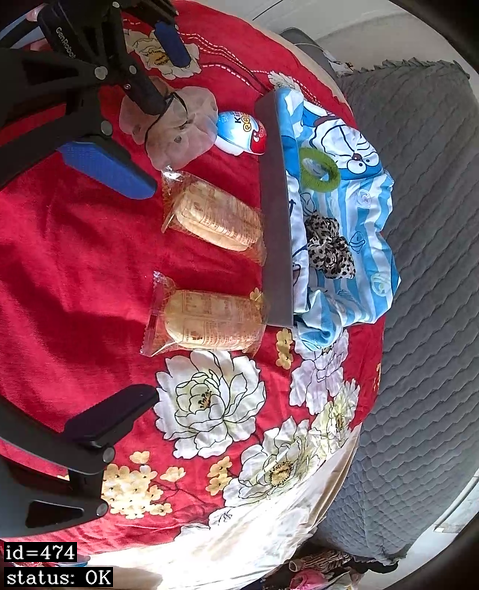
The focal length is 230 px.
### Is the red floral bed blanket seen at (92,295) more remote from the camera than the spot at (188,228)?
Nope

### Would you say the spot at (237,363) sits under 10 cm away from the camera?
Nope

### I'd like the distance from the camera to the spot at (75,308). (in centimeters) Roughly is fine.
13 cm

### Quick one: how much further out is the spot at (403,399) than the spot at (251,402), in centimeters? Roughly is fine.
24 cm

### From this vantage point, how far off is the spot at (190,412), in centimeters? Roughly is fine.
16 cm

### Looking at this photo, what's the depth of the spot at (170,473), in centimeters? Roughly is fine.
15 cm

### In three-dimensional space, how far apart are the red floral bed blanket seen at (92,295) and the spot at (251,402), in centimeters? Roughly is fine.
16 cm

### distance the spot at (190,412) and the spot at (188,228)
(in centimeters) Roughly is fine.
14 cm

